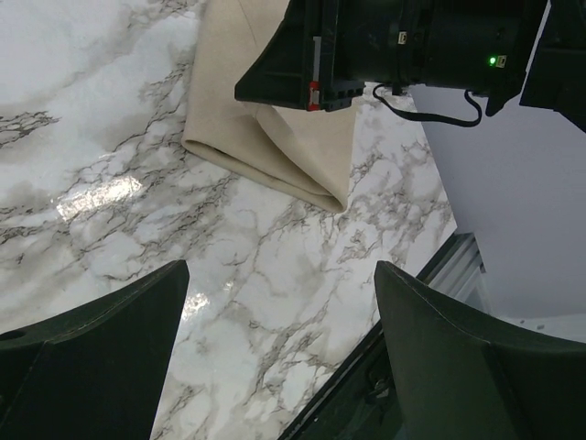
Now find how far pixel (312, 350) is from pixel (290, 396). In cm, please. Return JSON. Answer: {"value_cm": 5.8}
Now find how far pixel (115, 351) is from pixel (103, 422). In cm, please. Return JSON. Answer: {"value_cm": 1.6}
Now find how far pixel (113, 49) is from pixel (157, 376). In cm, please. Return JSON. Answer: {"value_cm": 31.5}
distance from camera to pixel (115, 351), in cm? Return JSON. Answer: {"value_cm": 9.1}
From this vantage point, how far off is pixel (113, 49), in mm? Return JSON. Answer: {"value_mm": 322}
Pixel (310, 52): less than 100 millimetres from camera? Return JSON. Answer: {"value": false}
